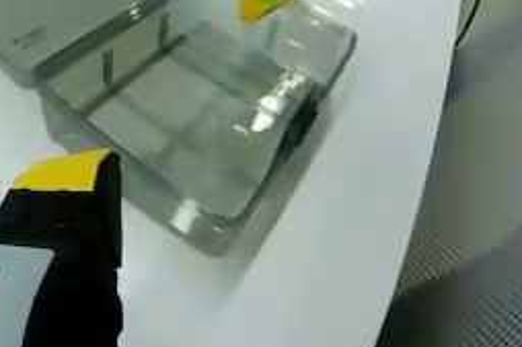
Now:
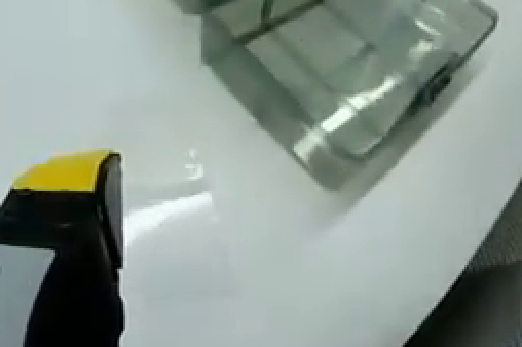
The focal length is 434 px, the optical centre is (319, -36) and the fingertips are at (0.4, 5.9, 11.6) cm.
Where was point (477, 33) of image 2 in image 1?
[337, 58]
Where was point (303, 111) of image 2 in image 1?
[164, 179]
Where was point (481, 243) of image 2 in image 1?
[402, 265]
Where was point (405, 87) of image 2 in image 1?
[273, 129]
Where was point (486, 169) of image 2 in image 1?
[380, 198]
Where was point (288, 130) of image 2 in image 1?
[156, 201]
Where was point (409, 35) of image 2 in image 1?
[266, 74]
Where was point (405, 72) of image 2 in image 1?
[270, 114]
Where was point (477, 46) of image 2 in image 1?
[339, 71]
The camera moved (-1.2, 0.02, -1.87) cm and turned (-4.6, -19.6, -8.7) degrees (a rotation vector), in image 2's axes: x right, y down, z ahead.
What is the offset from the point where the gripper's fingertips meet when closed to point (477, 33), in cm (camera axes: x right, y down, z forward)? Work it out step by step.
In image 1: (337, 58)
Lens distortion: small
With the camera's turn undone = (337, 58) rotated by (4.6, 19.6, 8.7) degrees = (479, 41)
Disparity in y = 41 − 33 = 8 px, too small to triangulate
Depth by eye ≈ 26.8 cm
Right of the camera ≈ 10.3 cm
Down from the camera ≈ 4.5 cm
Offset = (right, down, depth) − fingertips = (10.3, 4.5, 26.8) − (0.4, 5.9, 11.6) = (9.9, -1.4, 15.2) cm
Between the fingers? no
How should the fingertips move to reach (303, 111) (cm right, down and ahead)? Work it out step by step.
In image 1: (164, 179)
Lens distortion: too large to triangulate
Depth by eye ≈ 18.9 cm
Right of the camera ≈ -0.8 cm
Down from the camera ≈ 6.7 cm
Offset = (right, down, depth) − fingertips = (-0.8, 6.7, 18.9) − (0.4, 5.9, 11.6) = (-1.2, 0.8, 7.3) cm
Between the fingers? no
